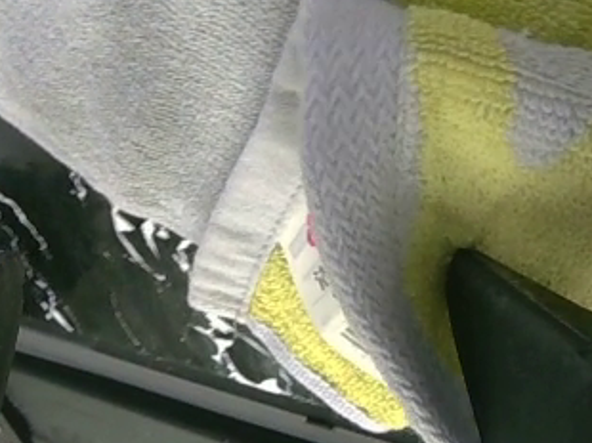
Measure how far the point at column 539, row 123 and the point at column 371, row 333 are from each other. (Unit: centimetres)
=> 4.4 cm
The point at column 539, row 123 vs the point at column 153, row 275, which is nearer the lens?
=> the point at column 539, row 123
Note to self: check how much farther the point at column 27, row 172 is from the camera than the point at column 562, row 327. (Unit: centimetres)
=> 12.5 cm
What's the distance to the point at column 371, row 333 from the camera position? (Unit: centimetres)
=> 13.0 cm
